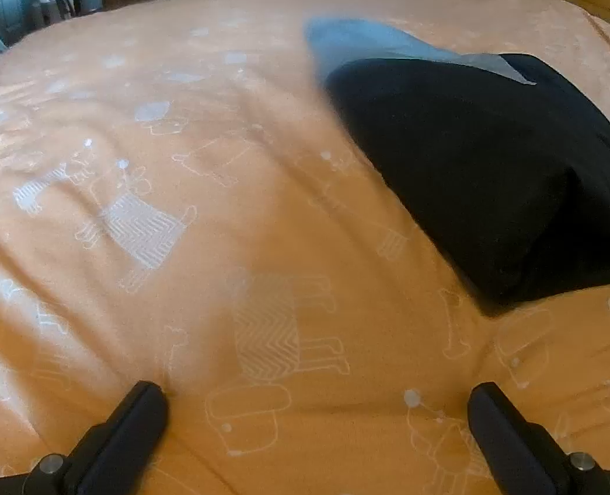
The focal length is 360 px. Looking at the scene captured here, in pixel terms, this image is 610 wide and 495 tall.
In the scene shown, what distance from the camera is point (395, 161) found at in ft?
0.522

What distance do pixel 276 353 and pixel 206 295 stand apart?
3.3 centimetres

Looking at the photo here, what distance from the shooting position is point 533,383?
9.3cm

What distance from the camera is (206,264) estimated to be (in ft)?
0.420

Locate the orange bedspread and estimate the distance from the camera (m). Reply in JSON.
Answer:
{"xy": [99, 270], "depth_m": 0.125}

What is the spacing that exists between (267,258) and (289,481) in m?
0.077

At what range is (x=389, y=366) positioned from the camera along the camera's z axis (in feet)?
0.333

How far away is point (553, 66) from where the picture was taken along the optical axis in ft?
1.321

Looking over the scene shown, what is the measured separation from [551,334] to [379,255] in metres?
0.073

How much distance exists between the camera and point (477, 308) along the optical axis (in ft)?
0.378

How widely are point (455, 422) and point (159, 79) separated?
32.4cm

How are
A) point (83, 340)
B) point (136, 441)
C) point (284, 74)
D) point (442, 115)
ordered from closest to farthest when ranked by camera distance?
point (136, 441)
point (83, 340)
point (442, 115)
point (284, 74)

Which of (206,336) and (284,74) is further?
(284,74)

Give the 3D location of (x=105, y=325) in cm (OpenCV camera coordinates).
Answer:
(-7.0, 2.6, 10.9)

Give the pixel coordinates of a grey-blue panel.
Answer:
(368, 42)

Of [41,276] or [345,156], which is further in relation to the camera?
[345,156]

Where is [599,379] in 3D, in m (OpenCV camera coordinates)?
(0.106, 0.045, 0.090)

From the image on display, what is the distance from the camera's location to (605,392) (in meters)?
0.086

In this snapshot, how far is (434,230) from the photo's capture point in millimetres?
135
